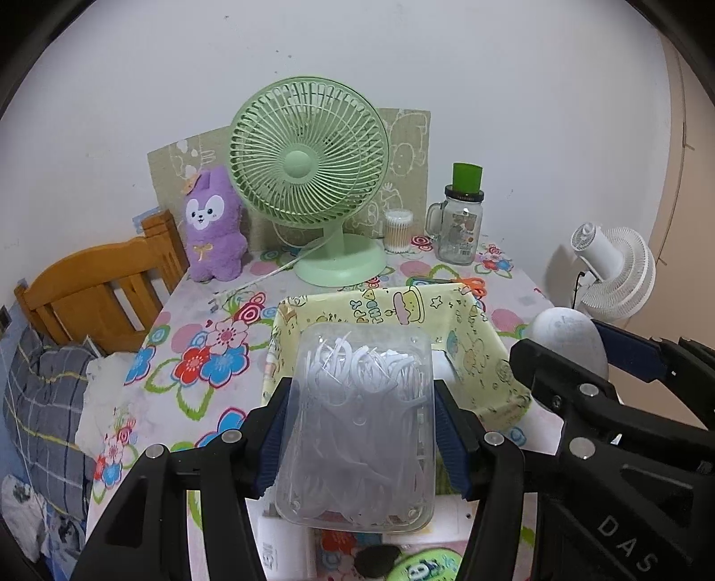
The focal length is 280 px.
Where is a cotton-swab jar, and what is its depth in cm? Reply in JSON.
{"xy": [397, 230], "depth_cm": 50.7}
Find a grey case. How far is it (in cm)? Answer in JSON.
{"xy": [568, 335], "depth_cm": 10.0}
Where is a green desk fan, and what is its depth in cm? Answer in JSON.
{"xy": [312, 188], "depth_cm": 31.3}
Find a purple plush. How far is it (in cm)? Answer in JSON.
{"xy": [214, 228], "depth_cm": 43.3}
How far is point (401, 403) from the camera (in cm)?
10.6
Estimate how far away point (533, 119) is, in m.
0.427
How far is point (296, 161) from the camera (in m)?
0.282
